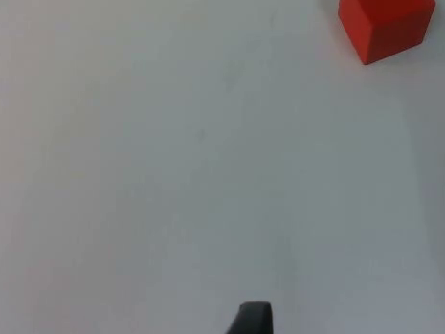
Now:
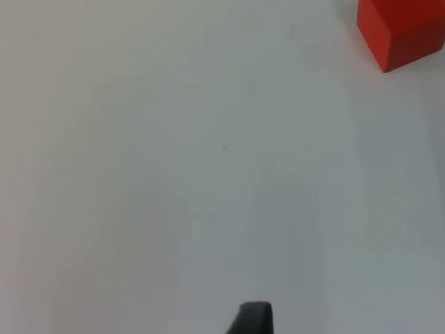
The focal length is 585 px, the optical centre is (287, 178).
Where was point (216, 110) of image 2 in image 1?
[194, 99]
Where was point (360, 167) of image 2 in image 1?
[338, 160]
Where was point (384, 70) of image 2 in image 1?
[364, 62]
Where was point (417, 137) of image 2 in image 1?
[396, 130]
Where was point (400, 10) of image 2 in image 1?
[381, 2]
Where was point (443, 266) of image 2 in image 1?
[419, 260]
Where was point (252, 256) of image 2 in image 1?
[228, 248]
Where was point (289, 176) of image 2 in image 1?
[267, 167]
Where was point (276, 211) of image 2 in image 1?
[253, 202]
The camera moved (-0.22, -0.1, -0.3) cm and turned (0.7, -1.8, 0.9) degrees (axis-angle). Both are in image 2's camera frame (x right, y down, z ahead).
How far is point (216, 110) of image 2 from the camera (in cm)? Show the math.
Match in image 1: (194, 99)
Lens distortion: small
Without the rotation = (194, 99) rotated by (-0.7, 1.8, -0.9) degrees = (212, 108)
Parallax in x = 212 - 216 = -4 px, too small to triangulate
Depth ≈ 42.7 cm
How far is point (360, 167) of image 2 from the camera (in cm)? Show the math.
Match in image 1: (338, 160)
Lens distortion: small
Without the rotation = (338, 160) rotated by (-0.7, 1.8, -0.9) degrees = (356, 166)
Parallax in x = 356 - 360 = -4 px, too small to triangulate
Depth ≈ 40.4 cm
